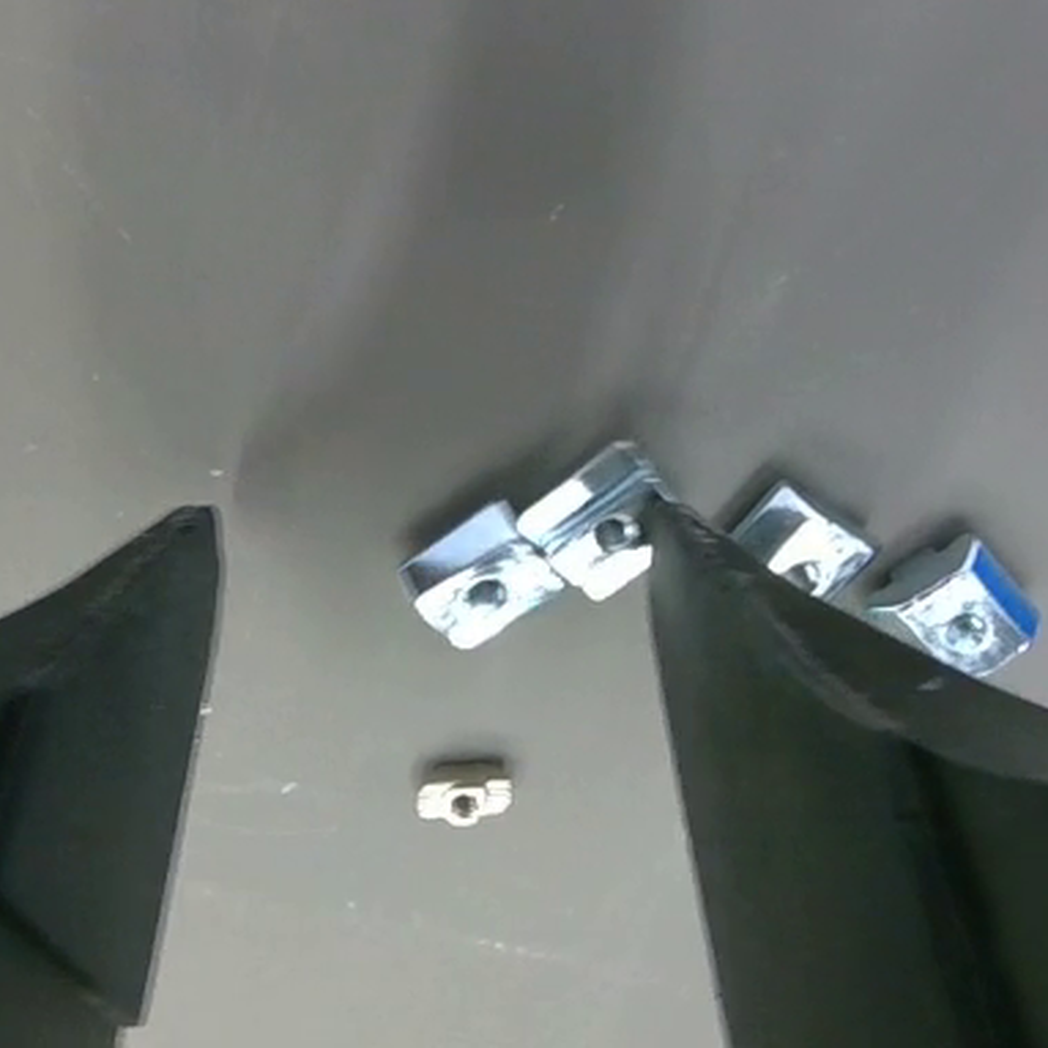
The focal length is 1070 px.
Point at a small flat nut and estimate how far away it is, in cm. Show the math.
Pixel: (463, 792)
Edge pixels: (417, 792), (513, 792)
Apparent size = 513 − 417 = 96 px
True size ≈ 1.6 cm
Depth = focal length × true size ÷ apparent size = 1070 × 1.6 ÷ 96 = 17.8 cm
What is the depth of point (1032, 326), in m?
0.144
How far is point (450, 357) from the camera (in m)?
0.148
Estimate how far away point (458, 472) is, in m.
0.155
